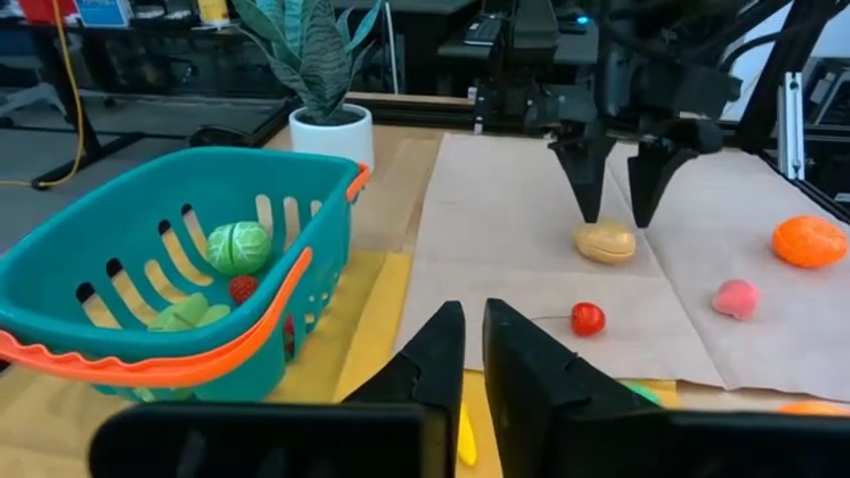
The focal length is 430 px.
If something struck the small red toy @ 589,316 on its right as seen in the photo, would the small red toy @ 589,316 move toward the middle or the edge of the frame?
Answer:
the middle
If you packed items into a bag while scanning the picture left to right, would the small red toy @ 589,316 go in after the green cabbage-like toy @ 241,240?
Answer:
yes
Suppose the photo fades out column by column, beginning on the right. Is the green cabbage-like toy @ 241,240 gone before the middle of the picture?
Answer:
no
